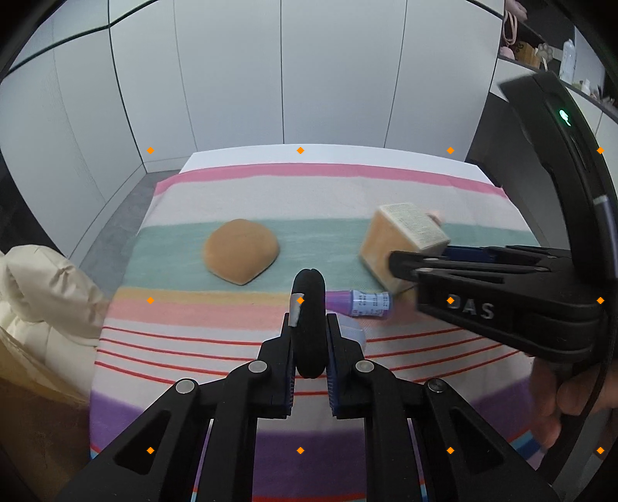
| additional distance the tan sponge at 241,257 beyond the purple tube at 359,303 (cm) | 3 |
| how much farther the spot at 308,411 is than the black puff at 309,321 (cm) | 4 |
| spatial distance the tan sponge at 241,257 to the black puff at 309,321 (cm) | 12 |
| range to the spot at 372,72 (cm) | 69 |
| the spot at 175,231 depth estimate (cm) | 23 |
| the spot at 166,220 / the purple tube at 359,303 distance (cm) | 23 |
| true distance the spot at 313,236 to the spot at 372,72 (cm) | 90 |
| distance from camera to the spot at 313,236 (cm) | 22 |
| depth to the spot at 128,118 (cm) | 85 |
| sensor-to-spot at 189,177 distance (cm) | 29 |
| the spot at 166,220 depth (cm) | 24 |
